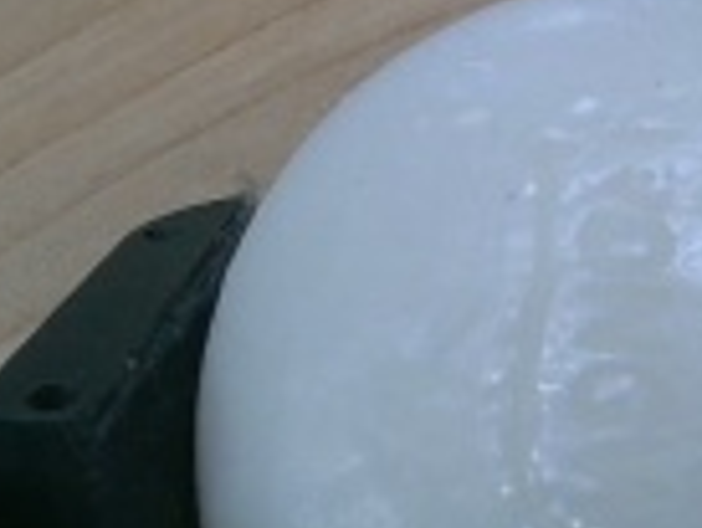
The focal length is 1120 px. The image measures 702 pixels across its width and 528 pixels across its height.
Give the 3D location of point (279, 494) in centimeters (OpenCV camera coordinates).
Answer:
(-0.4, 1.4, 6.9)

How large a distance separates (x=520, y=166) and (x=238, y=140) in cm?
5.4

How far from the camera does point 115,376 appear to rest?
0.237 ft

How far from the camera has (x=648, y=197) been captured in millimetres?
68

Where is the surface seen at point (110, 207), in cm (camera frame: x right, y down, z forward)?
(-2.4, -0.6, 11.9)

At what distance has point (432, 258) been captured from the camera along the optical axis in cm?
7.0

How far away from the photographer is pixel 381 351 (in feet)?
0.23

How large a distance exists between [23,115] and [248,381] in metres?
0.06

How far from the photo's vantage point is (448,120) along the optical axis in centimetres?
7.4

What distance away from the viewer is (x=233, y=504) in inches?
2.81

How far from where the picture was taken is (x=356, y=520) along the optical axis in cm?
6.6

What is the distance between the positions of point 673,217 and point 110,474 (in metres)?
0.04

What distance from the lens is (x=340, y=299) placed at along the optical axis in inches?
2.81

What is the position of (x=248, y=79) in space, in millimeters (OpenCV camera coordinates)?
(-11, -20, 121)

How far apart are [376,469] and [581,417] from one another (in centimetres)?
1.2

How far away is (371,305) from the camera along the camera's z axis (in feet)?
0.23

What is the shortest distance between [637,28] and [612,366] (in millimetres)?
25
